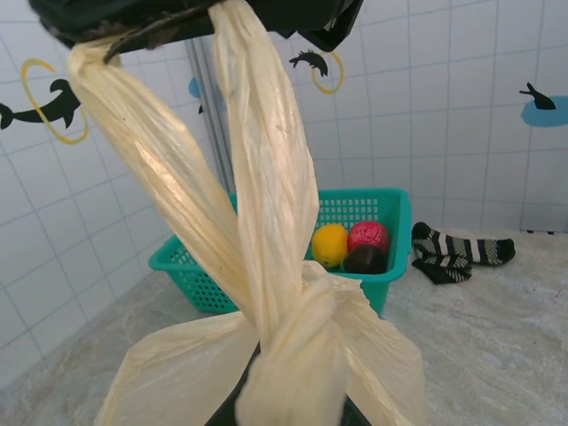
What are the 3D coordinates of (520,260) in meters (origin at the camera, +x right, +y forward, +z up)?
(0.361, 0.524, -0.069)

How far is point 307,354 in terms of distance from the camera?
70 mm

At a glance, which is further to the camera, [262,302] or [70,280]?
[70,280]

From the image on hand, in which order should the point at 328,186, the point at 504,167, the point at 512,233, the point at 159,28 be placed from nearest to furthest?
the point at 159,28
the point at 512,233
the point at 504,167
the point at 328,186

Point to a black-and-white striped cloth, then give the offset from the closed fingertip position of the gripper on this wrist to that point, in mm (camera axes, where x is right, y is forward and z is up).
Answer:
(458, 254), offset (269, 438, -28)

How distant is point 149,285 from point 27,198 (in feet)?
0.79

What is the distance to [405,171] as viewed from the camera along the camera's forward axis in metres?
0.71

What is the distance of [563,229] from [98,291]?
2.778ft

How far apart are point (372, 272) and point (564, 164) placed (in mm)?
406

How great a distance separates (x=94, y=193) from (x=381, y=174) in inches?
21.79

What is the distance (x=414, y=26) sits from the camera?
1.960 feet

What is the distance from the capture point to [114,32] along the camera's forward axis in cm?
7.7

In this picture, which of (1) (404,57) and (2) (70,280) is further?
(1) (404,57)

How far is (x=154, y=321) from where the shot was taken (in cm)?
53.6

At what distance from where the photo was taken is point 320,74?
0.70 m

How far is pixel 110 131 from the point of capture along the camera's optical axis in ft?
0.27

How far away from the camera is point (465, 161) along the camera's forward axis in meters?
0.66

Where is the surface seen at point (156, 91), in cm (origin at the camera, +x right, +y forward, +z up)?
(-25.6, 70.1, 24.9)
